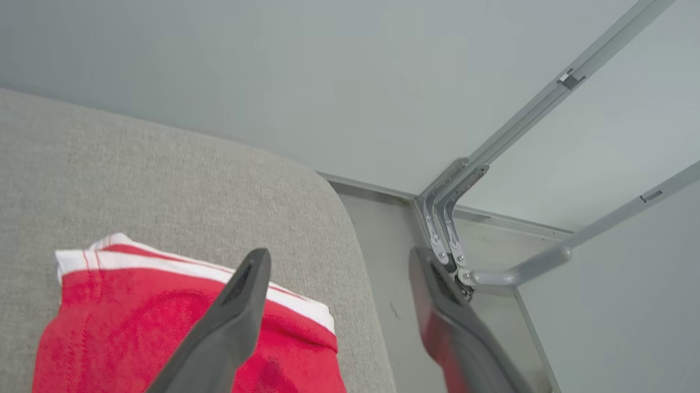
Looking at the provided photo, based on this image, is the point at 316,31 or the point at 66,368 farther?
the point at 316,31

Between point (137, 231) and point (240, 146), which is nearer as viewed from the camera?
point (137, 231)

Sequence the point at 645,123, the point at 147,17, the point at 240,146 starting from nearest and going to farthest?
the point at 240,146 → the point at 147,17 → the point at 645,123

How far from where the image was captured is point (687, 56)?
0.681 m

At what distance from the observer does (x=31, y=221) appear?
184 mm

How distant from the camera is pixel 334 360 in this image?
21.1cm

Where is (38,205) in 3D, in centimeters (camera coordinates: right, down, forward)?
(-18.4, 0.5, 19.1)

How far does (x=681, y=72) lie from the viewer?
0.715 metres

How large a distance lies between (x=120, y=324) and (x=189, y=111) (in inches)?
21.13

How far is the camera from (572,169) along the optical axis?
0.944 metres

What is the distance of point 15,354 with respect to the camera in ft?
0.473

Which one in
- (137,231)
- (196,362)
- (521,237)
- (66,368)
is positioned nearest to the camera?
(196,362)

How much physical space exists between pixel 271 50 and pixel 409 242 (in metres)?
0.545

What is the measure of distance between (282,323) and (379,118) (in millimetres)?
558

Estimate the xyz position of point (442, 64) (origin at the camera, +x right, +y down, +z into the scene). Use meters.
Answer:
(0.160, -0.230, 0.619)

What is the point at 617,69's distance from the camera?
686 millimetres

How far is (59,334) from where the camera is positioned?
5.32 inches

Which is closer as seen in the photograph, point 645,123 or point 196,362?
point 196,362

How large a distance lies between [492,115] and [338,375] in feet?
2.219

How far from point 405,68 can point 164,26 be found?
15.19 inches

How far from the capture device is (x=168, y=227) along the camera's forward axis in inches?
8.95

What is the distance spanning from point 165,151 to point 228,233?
0.295ft

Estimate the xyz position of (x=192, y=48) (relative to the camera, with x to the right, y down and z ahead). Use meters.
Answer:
(-0.241, -0.225, 0.516)
